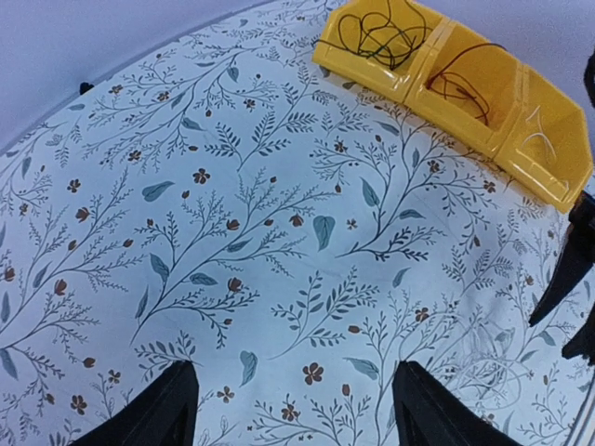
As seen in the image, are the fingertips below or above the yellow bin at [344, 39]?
The fingertips appear below the yellow bin at [344, 39] in the image.
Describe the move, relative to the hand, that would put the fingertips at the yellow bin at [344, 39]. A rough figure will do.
Estimate: 0.06m to the right, 0.14m up and 0.34m forward.
